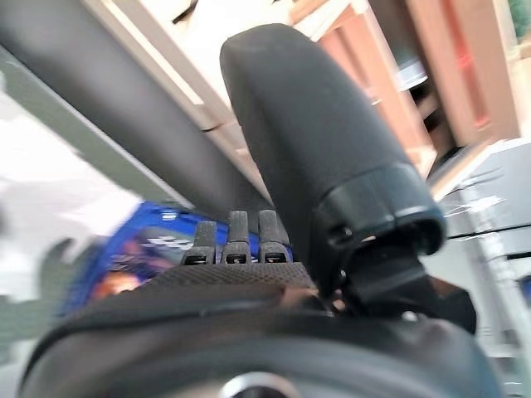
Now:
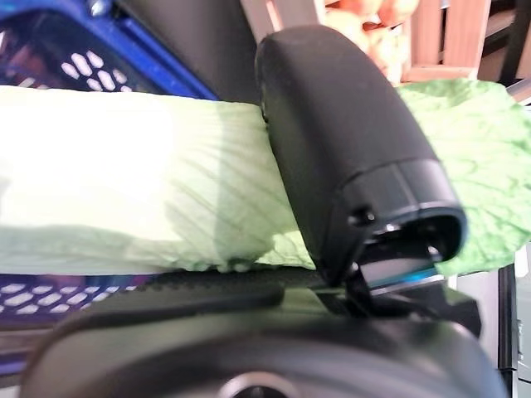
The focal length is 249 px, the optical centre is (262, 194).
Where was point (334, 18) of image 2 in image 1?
hidden
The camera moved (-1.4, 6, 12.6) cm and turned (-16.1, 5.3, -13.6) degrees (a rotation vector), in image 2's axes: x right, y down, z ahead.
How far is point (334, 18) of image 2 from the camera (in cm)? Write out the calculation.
In image 1: hidden, so can't triangulate
Depth by eye ≈ 29.3 cm
